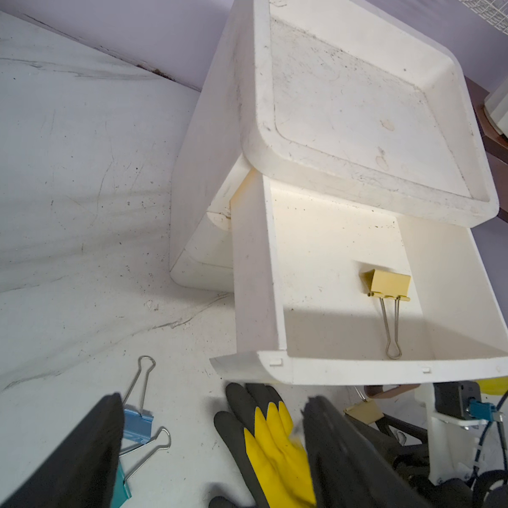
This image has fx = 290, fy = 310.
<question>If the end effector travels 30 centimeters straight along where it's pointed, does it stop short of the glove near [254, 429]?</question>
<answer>No</answer>
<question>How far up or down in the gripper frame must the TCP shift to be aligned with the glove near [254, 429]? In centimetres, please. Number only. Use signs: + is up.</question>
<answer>-23.8</answer>
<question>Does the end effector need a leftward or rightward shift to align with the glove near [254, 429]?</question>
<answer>right</answer>
